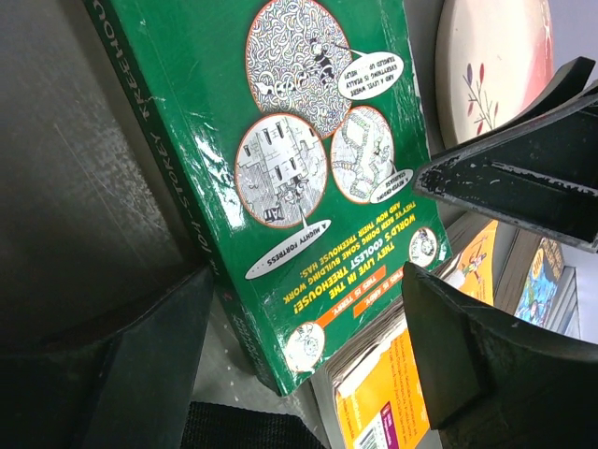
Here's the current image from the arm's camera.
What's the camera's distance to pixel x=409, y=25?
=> Approx. 22.3cm
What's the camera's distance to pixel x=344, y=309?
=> Approx. 17.6cm
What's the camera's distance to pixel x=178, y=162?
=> Approx. 11.9cm
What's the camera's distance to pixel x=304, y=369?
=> Approx. 16.4cm
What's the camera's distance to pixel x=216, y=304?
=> Approx. 15.8cm
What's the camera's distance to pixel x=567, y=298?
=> Approx. 54.4cm
